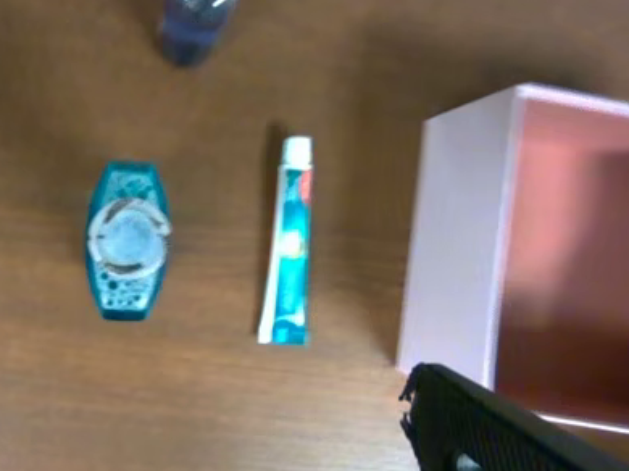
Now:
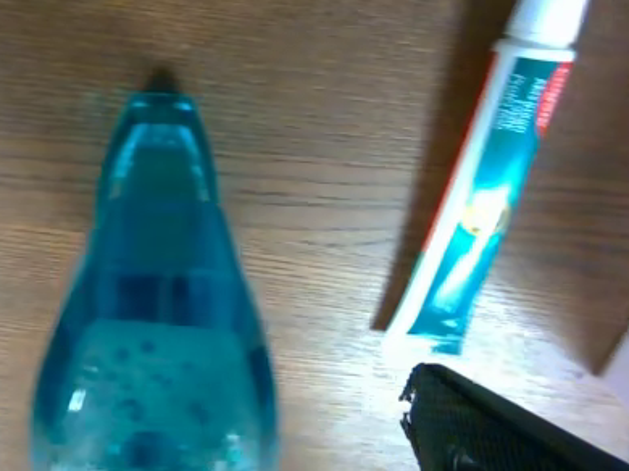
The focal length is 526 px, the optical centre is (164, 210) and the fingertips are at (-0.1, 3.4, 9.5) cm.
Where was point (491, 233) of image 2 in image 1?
[298, 256]
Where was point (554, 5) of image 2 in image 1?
[296, 146]
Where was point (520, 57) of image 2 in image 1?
[287, 168]
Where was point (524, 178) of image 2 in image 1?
[307, 226]
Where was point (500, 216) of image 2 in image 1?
[300, 245]
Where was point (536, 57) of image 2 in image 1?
[293, 168]
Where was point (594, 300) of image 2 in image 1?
[373, 311]
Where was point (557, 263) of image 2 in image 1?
[344, 286]
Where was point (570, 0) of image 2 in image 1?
[301, 144]
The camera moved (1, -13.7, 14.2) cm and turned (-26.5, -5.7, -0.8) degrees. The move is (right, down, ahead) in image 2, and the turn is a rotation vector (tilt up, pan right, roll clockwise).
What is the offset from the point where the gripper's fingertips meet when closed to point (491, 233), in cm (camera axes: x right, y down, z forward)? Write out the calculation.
Match in image 1: (298, 256)
Lens distortion: small
With the camera's turn undone = (298, 256) rotated by (26.5, 5.7, 0.8) degrees = (369, 2)
Parallax in y = 2 - 233 = -231 px
Pixels from centre = 2 - 210 = -208 px
Depth = (focal length * move down - pixels from centre * move ahead) / parallax = (526 * (-13.7) - (-208) * 14.2) / (-231) = (-7206.2 - (-2953.6)) / (-231) = -4252.6 / (-231) = 18.4 cm
Right of the camera: about 11.6 cm
Down from the camera: about 0.8 cm
Offset = (right, down, depth) - fingertips = (11.6, 0.8, 18.4) - (-0.1, 3.4, 9.5) = (11.7, -2.6, 8.9) cm
Would the fingertips close on that exact spot? no
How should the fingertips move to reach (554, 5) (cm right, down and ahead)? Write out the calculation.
Match in image 1: (296, 146)
Lens distortion: small
With the camera's turn undone = (296, 146) rotated by (26.5, 5.7, 0.8) degrees = (389, -143)
Parallax in x = 389 - 554 = -165 px
Pixels from centre = 389 - 164 = 225 px
Depth = (focal length * move right - pixels from centre * move ahead) / parallax = (526 * 1 - 225 * 14.2) / (-165) = (526 - 3195) / (-165) = -2669 / (-165) = 16.2 cm
Right of the camera: about 12.2 cm
Down from the camera: about -6.4 cm
Offset = (right, down, depth) - fingertips = (12.2, -6.4, 16.2) - (-0.1, 3.4, 9.5) = (12.3, -9.8, 6.7) cm
Would the fingertips close on that exact spot? no
